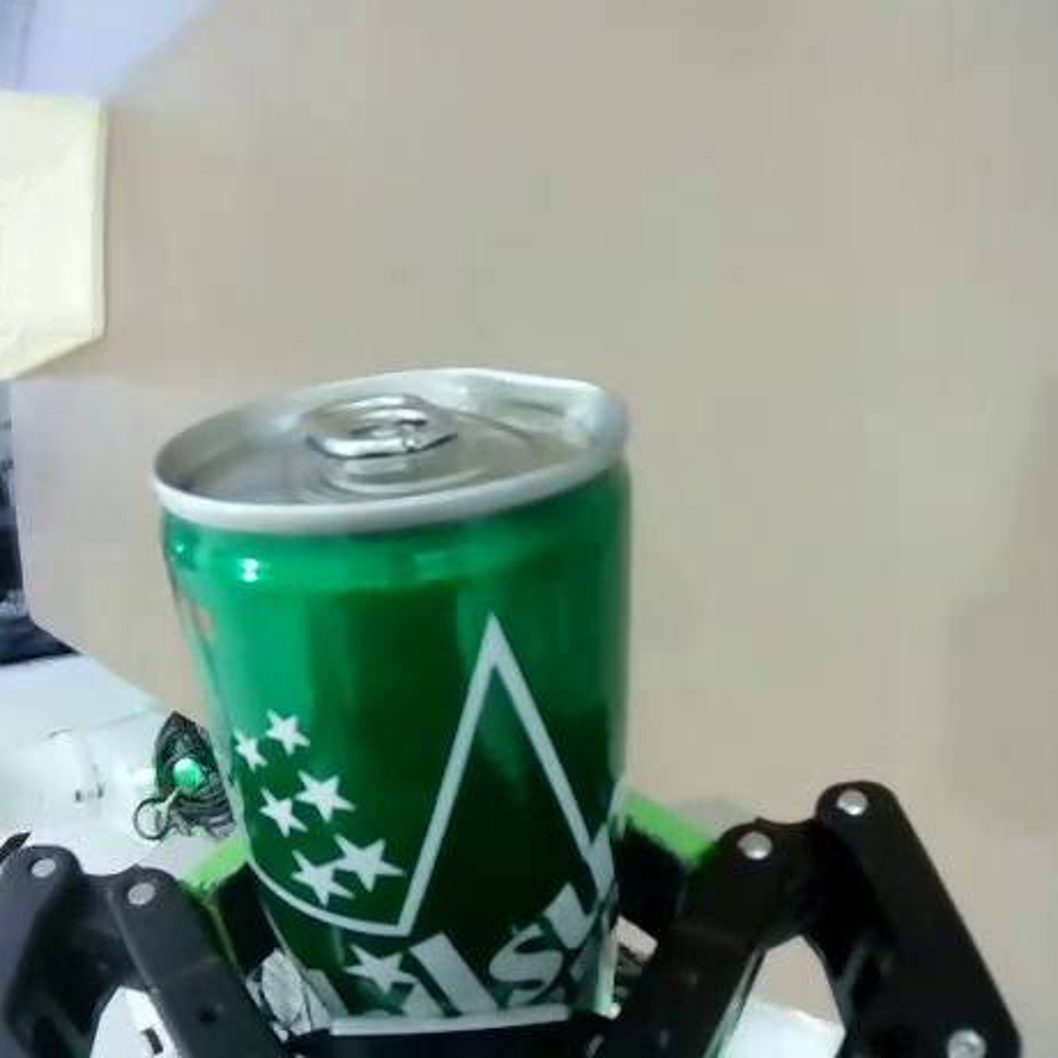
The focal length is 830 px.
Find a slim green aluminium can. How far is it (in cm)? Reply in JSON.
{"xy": [399, 550], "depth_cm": 7.5}
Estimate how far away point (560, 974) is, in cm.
9.6
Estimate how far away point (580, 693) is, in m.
0.09
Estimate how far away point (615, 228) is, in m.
0.33
